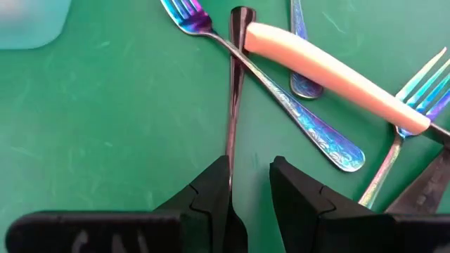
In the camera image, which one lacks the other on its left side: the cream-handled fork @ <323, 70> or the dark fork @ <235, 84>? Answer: The dark fork
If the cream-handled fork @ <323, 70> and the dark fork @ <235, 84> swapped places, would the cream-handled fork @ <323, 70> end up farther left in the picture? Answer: Yes
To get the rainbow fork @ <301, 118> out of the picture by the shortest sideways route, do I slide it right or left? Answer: Right
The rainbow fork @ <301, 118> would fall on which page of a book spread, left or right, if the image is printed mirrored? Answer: Left
